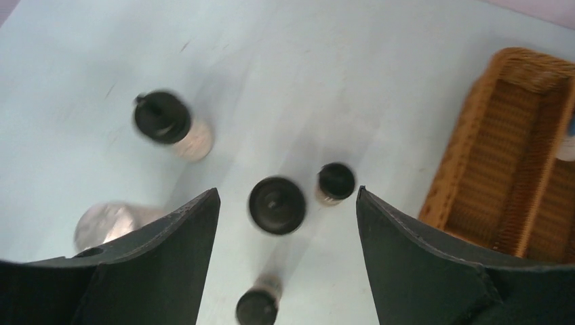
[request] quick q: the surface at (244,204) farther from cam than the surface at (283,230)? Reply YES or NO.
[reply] YES.
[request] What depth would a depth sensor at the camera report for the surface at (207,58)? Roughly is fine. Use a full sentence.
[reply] The surface at (207,58) is at a depth of 47 cm.
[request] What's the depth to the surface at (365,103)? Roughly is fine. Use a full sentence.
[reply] The surface at (365,103) lies at roughly 44 cm from the camera.
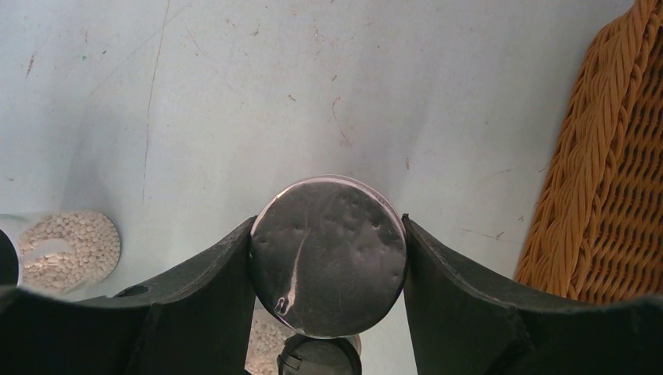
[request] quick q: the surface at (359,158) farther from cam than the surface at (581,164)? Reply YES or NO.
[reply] YES.
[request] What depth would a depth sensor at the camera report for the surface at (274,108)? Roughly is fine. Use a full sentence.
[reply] The surface at (274,108) is at a depth of 27 cm.
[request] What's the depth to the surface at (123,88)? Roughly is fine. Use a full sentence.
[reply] The surface at (123,88) lies at roughly 28 cm from the camera.
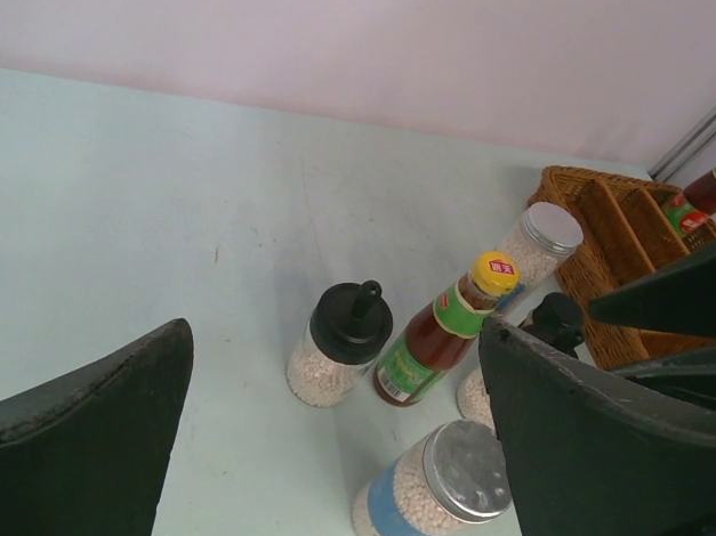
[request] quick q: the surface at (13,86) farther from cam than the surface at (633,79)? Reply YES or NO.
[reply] NO.
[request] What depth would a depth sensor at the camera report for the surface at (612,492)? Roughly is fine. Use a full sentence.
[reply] The surface at (612,492) is at a depth of 8 cm.
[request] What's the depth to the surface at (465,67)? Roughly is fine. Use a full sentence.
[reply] The surface at (465,67) lies at roughly 70 cm from the camera.
